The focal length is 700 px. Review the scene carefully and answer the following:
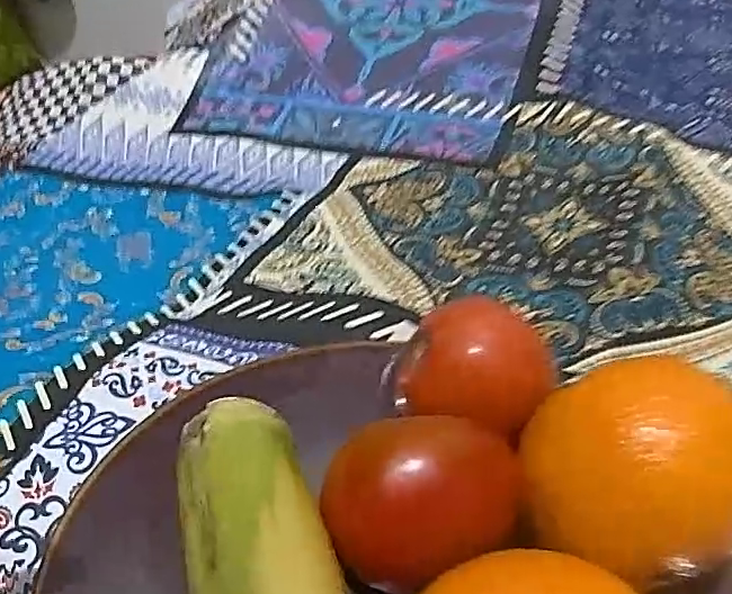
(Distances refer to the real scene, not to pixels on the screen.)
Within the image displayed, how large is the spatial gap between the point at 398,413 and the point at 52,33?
1.604 metres

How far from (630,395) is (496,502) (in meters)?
0.041

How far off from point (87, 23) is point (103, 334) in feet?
4.727

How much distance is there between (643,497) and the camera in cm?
14.3

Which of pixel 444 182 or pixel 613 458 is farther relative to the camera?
pixel 444 182

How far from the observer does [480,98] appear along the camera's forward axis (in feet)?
1.240

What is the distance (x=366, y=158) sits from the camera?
1.220ft

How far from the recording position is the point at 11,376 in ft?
0.790

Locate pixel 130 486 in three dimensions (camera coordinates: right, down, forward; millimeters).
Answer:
(-65, 51, 178)

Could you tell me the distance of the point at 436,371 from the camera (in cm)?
19.0

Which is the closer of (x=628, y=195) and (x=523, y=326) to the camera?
(x=523, y=326)

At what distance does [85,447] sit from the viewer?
0.211 metres

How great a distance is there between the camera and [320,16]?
0.447 metres

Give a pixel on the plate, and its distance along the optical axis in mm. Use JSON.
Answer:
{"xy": [116, 530], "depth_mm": 168}

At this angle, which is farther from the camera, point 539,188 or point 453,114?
point 453,114

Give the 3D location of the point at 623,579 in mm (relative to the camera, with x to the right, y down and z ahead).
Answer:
(62, 62, 145)

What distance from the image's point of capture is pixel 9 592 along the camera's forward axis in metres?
0.173

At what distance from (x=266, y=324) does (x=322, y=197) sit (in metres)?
0.103
